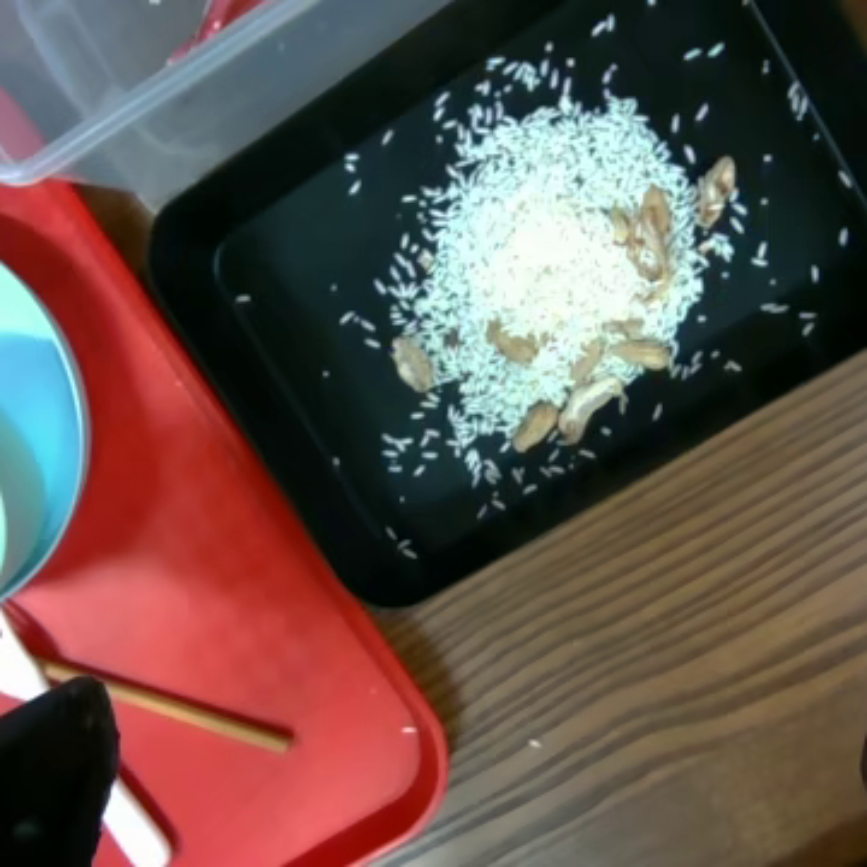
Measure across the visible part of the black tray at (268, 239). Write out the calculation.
True size ≈ 27.5 cm
Opposite edges: (238, 423), (863, 55)
Size in the image = √((863 − 238)² + (423 − 55)²) = 725 px
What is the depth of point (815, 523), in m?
0.34
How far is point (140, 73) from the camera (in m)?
0.34
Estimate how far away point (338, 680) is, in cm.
36.3
